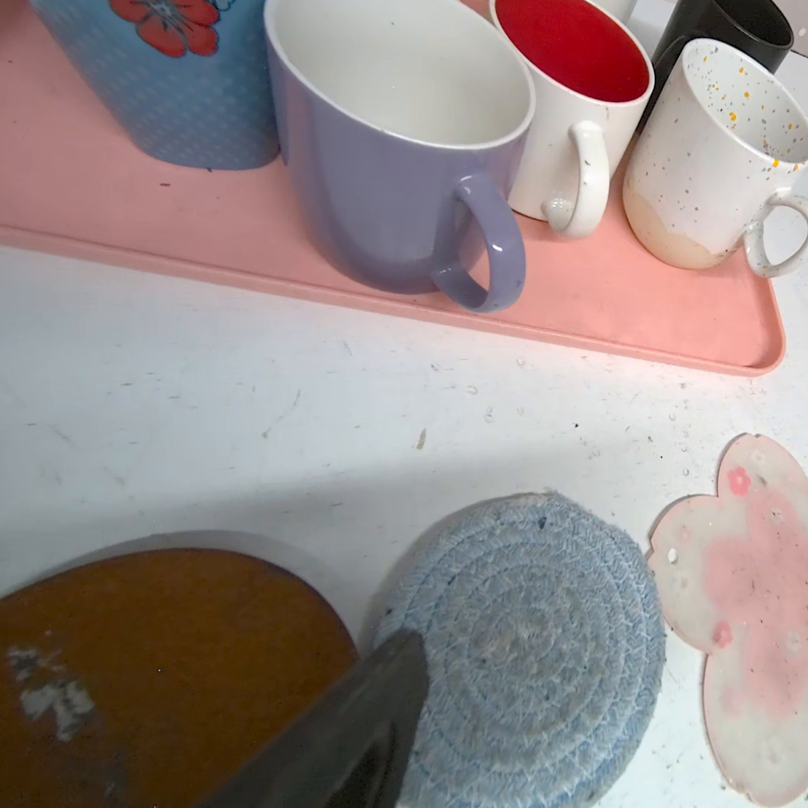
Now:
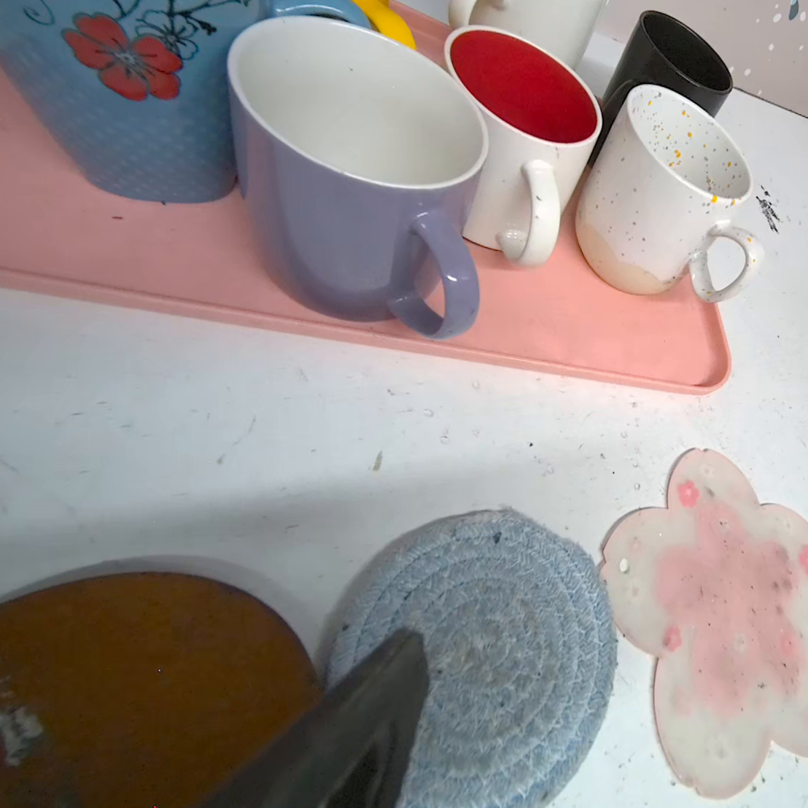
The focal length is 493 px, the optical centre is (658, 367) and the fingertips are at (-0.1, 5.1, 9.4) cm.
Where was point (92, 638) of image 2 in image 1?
[140, 614]
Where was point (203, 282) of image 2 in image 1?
[248, 251]
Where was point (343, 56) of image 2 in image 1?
[384, 8]
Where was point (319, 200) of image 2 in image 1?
[360, 161]
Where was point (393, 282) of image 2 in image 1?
[436, 252]
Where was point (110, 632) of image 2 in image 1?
[157, 608]
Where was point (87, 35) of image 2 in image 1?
out of view
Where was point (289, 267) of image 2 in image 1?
[332, 235]
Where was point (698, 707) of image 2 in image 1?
[749, 708]
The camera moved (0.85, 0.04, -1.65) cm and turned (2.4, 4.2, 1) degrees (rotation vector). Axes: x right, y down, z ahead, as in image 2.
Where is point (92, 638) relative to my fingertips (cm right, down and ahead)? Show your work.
Same point in image 1: (140, 614)
Lens distortion: small
With the camera's turn undone = (140, 614) rotated by (-2.4, -4.2, -1) degrees = (48, 674)
Parallax in x = 48 − 92 = -44 px
Pixels from centre = 48 − 658 = -610 px
Depth = (focal length × move right − pixels from centre × move ahead) ÷ parallax = (493 × 0.85 − (-610) × (-1.65)) ÷ (-44) = (419.05 − 1006.5) ÷ (-44) = -587.45 ÷ (-44) = 13.4 cm
Right of the camera ≈ -15.5 cm
Down from the camera ≈ 6.9 cm
Offset = (right, down, depth) − fingertips = (-15.5, 6.9, 13.4) − (-0.1, 5.1, 9.4) = (-15.4, 1.8, 4.0) cm
Between the fingers? no
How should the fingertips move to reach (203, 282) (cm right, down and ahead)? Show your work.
Same point in image 1: (248, 251)
Lens distortion: small
With the camera's turn undone = (248, 251) rotated by (-2.4, -4.2, -1) degrees = (185, 273)
Parallax in x = 185 − 203 = -18 px
Pixels from centre = 185 − 658 = -473 px
Depth = (focal length × move right − pixels from centre × move ahead) ÷ parallax = (493 × 0.85 − (-473) × (-1.65)) ÷ (-18) = (419.05 − 780.45) ÷ (-18) = -361.4 ÷ (-18) = 20.1 cm
Right of the camera ≈ -18.6 cm
Down from the camera ≈ -3.2 cm
Offset = (right, down, depth) − fingertips = (-18.6, -3.2, 20.1) − (-0.1, 5.1, 9.4) = (-18.5, -8.3, 10.7) cm
Between the fingers? no
